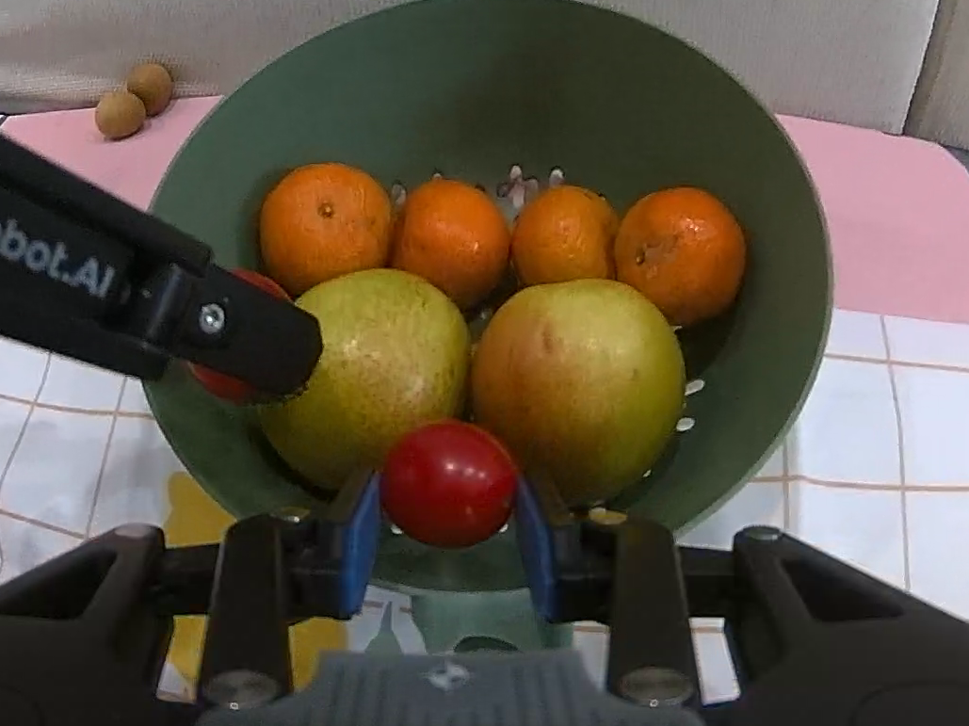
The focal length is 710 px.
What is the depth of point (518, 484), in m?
0.130
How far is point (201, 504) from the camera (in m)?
0.205
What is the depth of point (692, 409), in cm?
19.4
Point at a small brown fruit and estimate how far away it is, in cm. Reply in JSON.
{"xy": [149, 82], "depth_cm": 32.3}
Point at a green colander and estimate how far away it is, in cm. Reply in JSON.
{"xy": [515, 94], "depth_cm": 23.9}
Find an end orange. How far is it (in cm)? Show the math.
Position in the image: (683, 251)
Endpoints: (631, 208), (736, 296)
Size in pixels = √((736 − 631)² + (296 − 208)²) = 137 px
Physical size ≈ 4.0 cm
Distance = focal length × physical size ÷ size in pixels = 710 × 4.0 ÷ 137 = 20.7 cm
